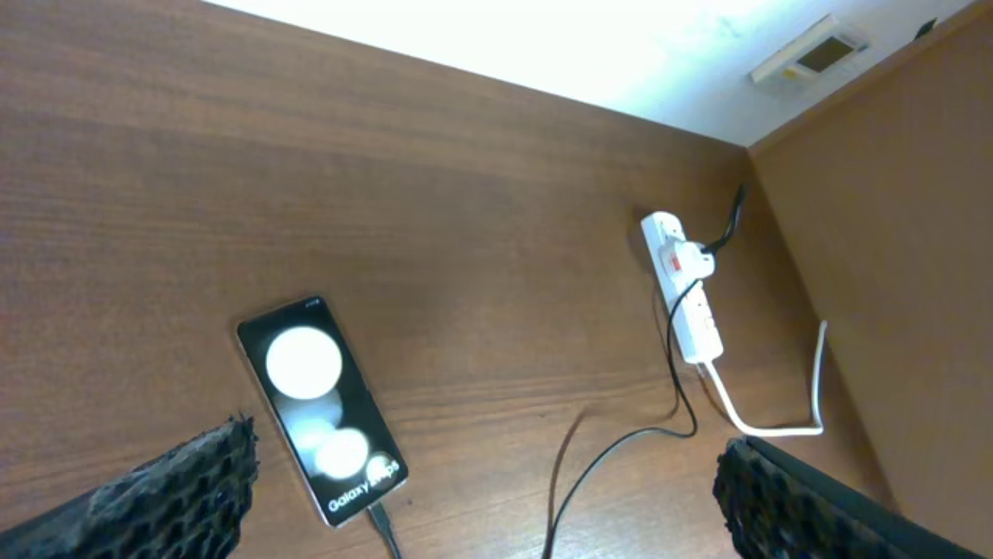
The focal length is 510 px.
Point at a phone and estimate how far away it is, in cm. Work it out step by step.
Pixel: (343, 444)
Endpoints: (279, 310), (370, 505)
Size in pixels = √((370 − 279)² + (505 − 310)²) = 215 px
Actual size ≈ 16.3 cm
Distance from the camera = focal length × actual size ÷ size in pixels = 510 × 16.3 ÷ 215 = 38.7 cm
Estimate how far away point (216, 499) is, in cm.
8.3
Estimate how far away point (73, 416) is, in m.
0.305
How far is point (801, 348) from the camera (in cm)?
82.3
